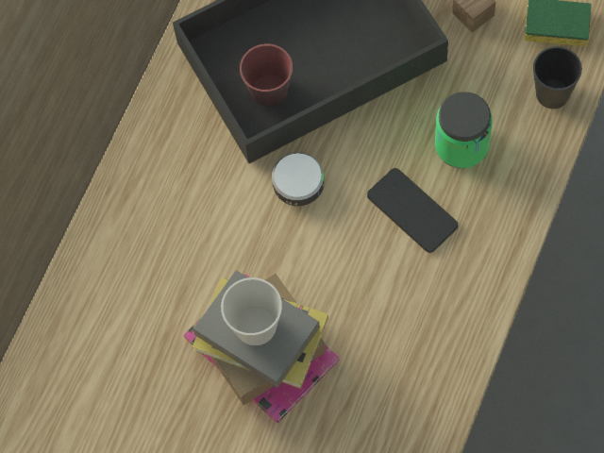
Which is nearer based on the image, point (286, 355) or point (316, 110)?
point (286, 355)

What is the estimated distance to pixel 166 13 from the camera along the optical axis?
381.8cm

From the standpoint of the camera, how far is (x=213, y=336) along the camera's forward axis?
2745 millimetres

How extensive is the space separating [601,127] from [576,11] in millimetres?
726

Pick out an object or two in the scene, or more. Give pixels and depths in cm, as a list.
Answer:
- cup [266,74]: 302.3 cm

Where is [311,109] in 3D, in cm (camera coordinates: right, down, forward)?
(1.6, -19.0, 292.2)

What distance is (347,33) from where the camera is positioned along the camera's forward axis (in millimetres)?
3052

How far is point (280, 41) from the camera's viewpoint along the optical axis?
10.015ft

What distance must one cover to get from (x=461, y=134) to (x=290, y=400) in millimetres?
501

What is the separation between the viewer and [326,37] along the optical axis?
3.051 m

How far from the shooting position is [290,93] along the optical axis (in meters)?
3.015

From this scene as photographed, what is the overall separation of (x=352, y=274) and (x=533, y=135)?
15.18 inches

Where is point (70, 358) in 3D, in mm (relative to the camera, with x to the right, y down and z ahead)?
(-369, 210, 2862)

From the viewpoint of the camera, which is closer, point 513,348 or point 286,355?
point 286,355

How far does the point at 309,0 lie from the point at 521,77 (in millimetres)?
388

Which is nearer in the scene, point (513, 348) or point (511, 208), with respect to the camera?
point (511, 208)

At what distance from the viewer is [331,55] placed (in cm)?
303.8

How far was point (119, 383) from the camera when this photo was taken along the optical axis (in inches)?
111.88
